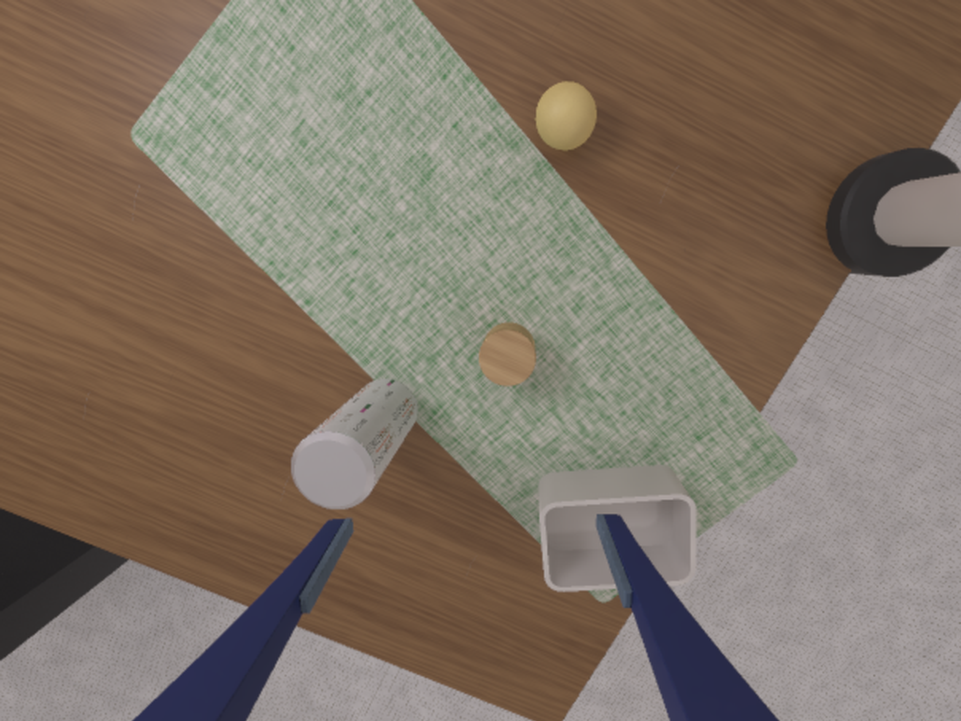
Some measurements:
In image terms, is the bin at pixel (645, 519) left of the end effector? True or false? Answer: False
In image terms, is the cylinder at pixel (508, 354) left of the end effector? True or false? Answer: False
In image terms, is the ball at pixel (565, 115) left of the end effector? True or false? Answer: False
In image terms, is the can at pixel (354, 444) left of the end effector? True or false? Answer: True
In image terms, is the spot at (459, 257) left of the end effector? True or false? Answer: True
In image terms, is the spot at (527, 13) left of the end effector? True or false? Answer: False
